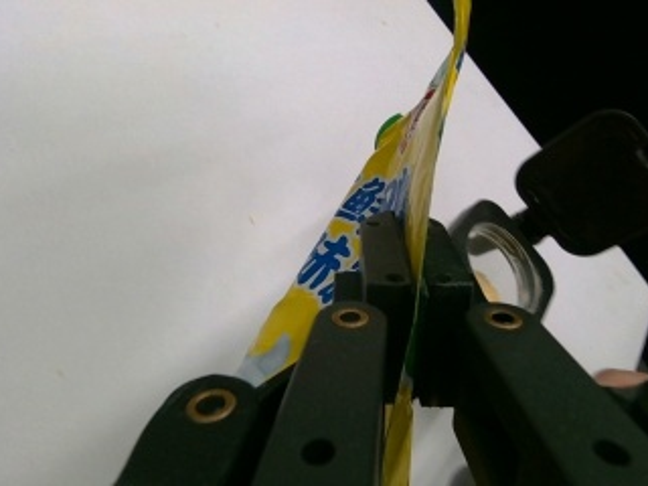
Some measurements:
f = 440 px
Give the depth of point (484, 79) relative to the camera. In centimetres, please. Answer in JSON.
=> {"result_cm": 49.9}
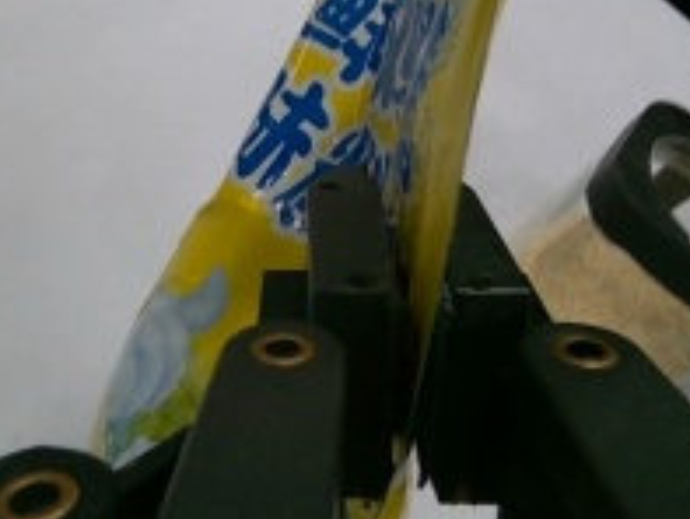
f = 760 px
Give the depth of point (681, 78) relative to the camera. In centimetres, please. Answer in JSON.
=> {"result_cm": 46.7}
